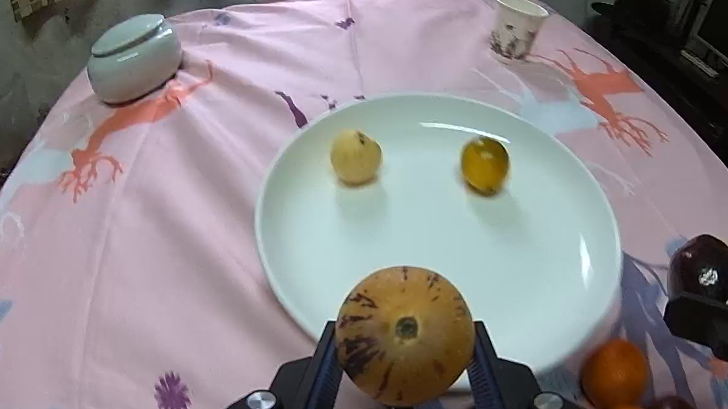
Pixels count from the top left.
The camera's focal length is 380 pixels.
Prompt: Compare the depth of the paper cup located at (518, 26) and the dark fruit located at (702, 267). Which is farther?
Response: The paper cup.

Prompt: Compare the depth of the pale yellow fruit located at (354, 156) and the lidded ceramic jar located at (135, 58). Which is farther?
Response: The lidded ceramic jar.

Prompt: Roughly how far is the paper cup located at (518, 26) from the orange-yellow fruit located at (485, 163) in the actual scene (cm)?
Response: 26.3 cm.

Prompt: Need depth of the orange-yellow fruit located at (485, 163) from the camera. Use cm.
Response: 27.4 cm.

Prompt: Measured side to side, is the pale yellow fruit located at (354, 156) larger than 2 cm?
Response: Yes.

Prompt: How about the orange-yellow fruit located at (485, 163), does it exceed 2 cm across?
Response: Yes.

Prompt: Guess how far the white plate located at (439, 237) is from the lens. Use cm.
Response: 26.6 cm.

